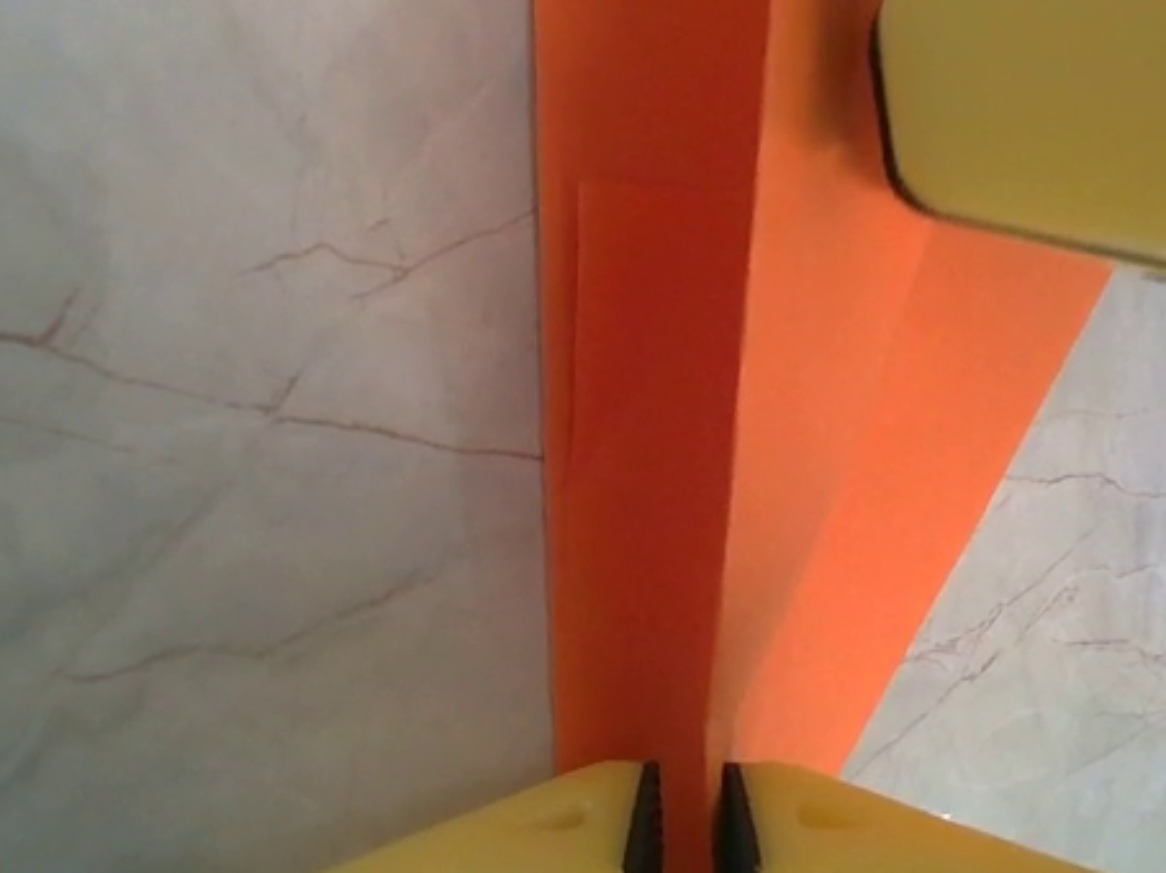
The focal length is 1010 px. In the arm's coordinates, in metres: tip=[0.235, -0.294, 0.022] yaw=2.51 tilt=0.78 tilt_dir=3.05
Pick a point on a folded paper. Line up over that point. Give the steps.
Folded paper: pixel (661, 378)
Spot straight below the gripper: (692, 813)
Error right in the picture ≈ -0.003 m
Error up in the picture ≈ 0.040 m
Picture right, in the arm's axes = (cos(yaw), sin(yaw)) = (cos(2.51), sin(2.51)) = (-0.807, 0.590)
Picture up, in the arm's axes = (-sin(yaw), cos(yaw)) = (-0.590, -0.807)
Move = error right · picture right + error up · picture up = -0.003 · (-0.807, 0.590) + 0.040 · (-0.590, -0.807) = (-0.021, -0.034) m
Goal = tip + move = (0.235, -0.294) + (-0.021, -0.034) = (0.214, -0.328) m
Length of the move = √((-0.021)² + (-0.034)²) = 0.040 m
Lined up to begin with (within 0.02 m)? 0.040 ≥ 0.02, so no
